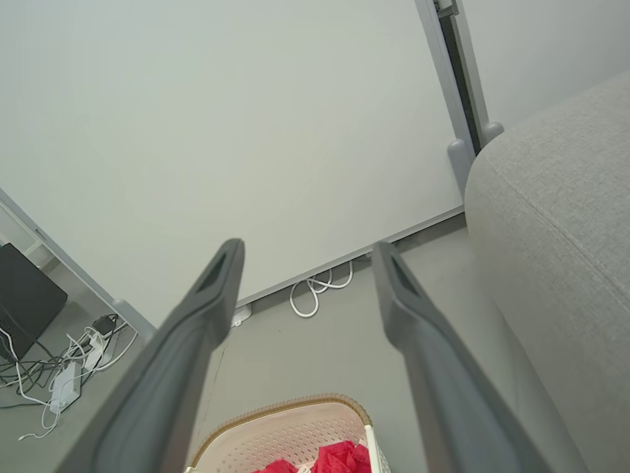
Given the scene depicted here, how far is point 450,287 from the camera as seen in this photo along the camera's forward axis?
28.27 inches

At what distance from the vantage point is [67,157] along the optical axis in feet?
2.241

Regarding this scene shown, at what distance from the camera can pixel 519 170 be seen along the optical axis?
0.356m

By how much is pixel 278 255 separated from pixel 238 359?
294 mm

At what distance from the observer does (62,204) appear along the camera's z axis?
29.12 inches

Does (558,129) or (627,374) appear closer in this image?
(627,374)

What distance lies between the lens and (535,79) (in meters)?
0.637

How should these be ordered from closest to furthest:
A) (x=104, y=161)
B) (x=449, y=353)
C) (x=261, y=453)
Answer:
1. (x=449, y=353)
2. (x=261, y=453)
3. (x=104, y=161)

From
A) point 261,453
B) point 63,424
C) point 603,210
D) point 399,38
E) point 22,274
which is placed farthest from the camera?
point 22,274

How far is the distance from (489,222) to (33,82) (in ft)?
2.748

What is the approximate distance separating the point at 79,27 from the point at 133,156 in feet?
0.805

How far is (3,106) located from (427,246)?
0.996m

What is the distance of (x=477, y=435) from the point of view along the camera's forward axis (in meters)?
0.054

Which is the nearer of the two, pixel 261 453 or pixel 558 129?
pixel 558 129

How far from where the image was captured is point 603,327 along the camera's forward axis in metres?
0.222

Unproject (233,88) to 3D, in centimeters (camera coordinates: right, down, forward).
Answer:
(-16.0, -28.9, 62.5)

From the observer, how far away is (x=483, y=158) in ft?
1.426

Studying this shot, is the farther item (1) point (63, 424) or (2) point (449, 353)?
(1) point (63, 424)

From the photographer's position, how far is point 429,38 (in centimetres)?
59.3

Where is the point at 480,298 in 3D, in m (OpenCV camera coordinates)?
(0.334, 0.126, 0.659)

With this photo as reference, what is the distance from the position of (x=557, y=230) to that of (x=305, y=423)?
432 mm

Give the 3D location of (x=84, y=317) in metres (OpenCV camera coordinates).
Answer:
(-1.165, 0.408, 1.602)

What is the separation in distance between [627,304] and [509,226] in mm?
148
